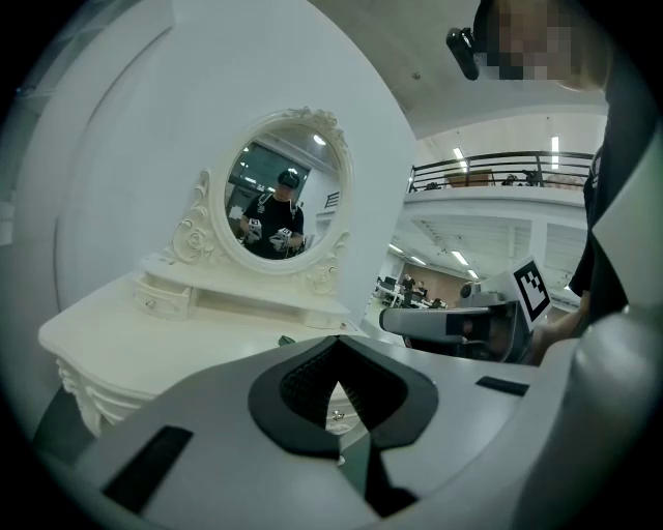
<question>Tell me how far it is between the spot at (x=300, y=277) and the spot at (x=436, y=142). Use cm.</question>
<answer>Approximately 540.8 centimeters</answer>
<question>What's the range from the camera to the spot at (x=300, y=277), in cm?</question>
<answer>Approximately 64.7 centimeters</answer>
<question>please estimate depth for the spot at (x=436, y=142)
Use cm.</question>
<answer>Approximately 332.8 centimeters</answer>
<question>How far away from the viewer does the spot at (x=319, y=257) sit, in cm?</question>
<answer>Approximately 66.0 centimeters</answer>
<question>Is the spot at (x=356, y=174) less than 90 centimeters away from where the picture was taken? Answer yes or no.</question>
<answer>Yes</answer>
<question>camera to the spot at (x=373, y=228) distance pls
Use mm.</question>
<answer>Approximately 801 millimeters</answer>
